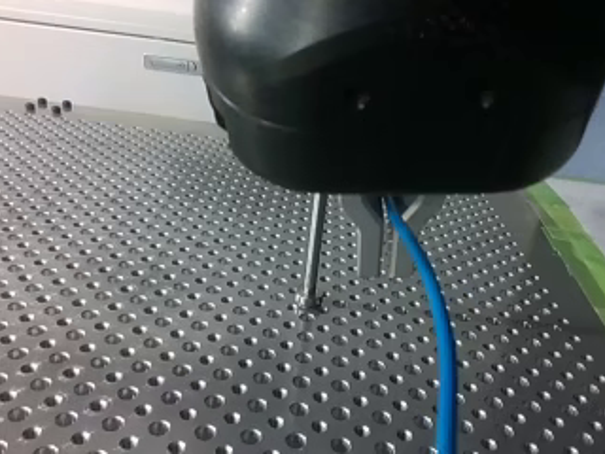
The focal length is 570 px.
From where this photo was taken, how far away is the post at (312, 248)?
34.5 centimeters
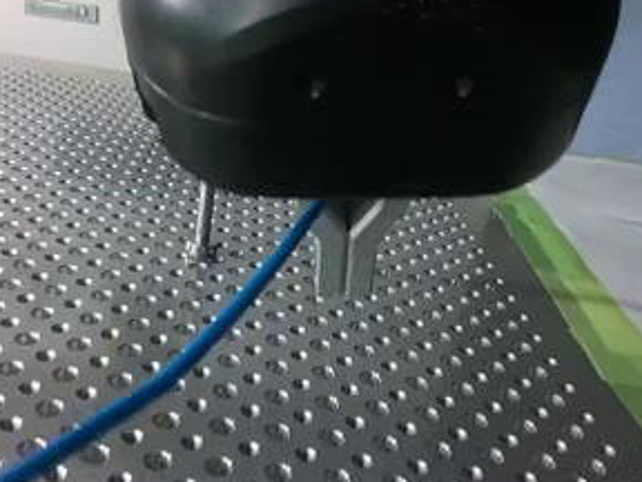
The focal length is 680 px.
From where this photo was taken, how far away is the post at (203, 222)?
35.2 centimeters
